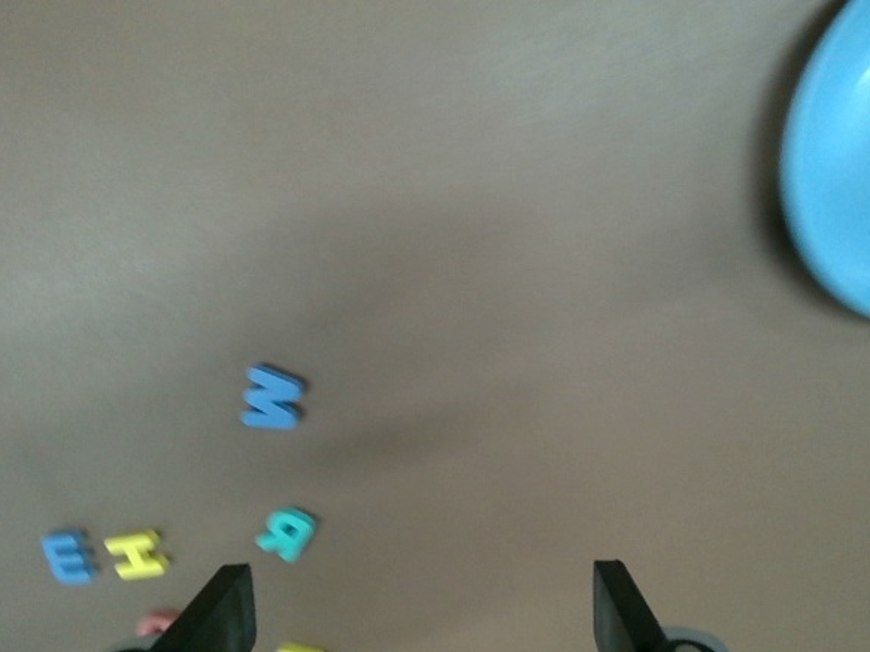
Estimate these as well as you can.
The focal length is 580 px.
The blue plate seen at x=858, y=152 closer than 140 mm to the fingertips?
no
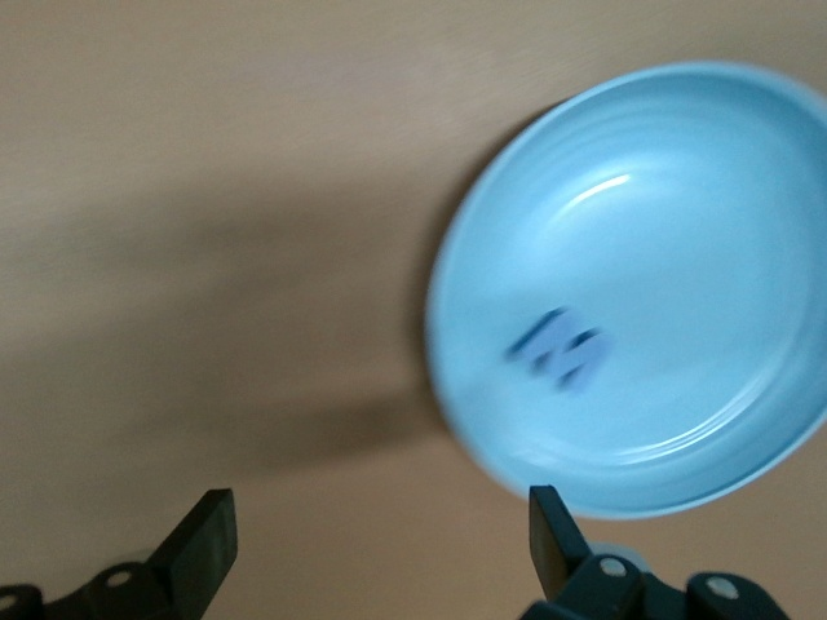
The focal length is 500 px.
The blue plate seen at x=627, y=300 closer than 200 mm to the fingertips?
yes
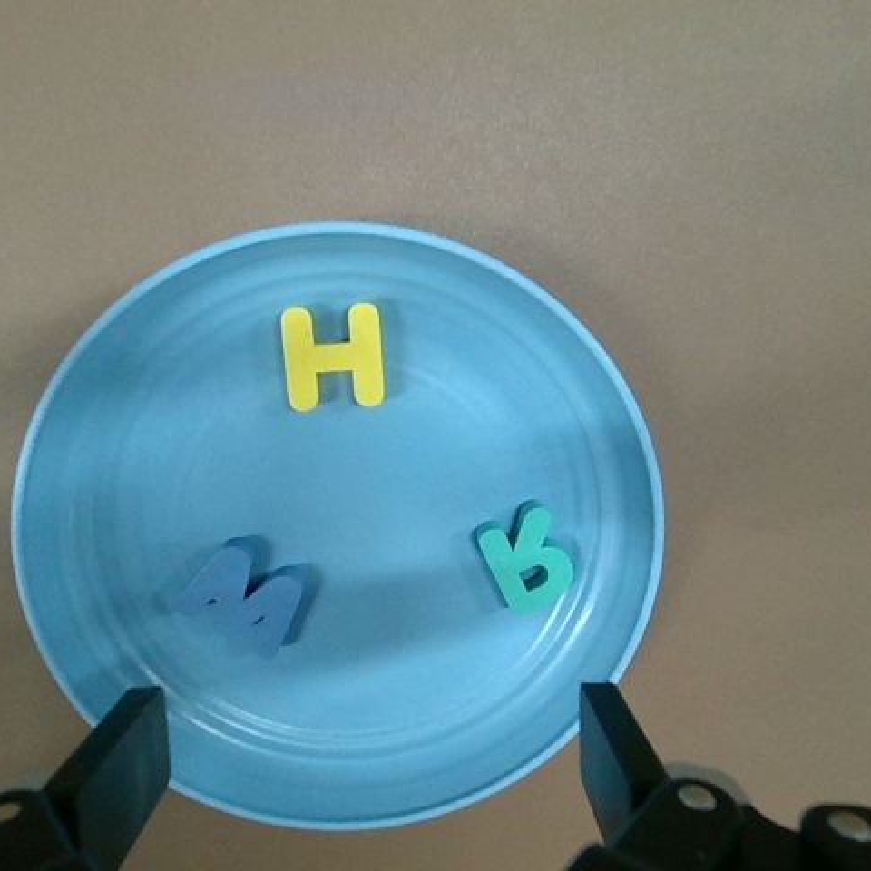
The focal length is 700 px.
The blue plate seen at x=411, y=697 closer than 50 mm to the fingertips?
no
